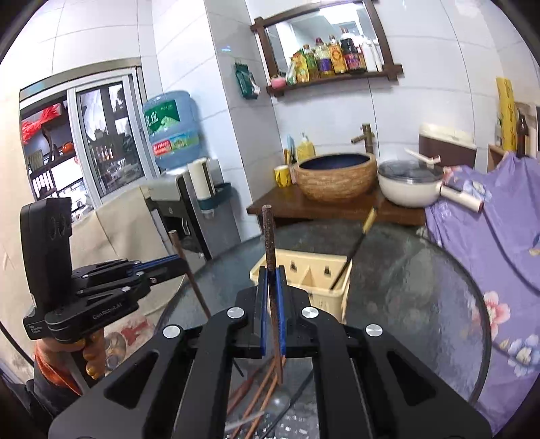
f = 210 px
the spot at column 360, row 56 camera range	27.1 inches
camera range to the spot at column 210, row 163	40.4 inches
foreground pick, the spot at column 279, row 126 vs the spot at column 188, row 215	The spot at column 188, row 215
